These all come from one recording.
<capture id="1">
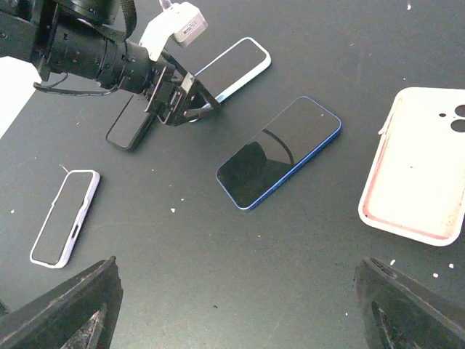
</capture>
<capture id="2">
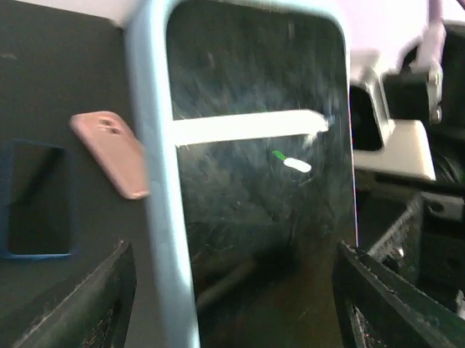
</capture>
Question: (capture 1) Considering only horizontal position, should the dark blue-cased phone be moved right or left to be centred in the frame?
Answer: left

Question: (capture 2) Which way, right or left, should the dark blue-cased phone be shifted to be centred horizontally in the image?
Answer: right

